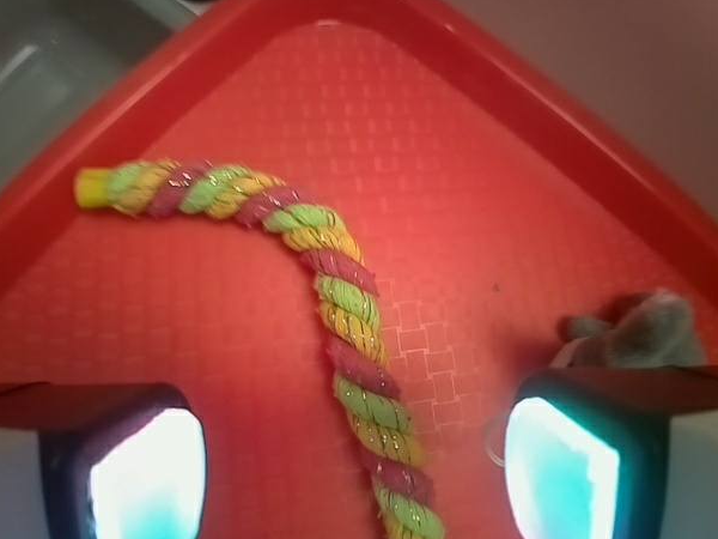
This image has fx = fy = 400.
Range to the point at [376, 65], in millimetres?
160 mm, roughly.
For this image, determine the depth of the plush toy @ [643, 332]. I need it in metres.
About 0.092 m from the camera.
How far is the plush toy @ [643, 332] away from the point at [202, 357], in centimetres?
It's about 12.3 cm.
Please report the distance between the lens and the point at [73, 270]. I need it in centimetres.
About 12.3 cm.
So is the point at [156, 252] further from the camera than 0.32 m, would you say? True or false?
false
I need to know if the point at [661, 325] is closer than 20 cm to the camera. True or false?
true
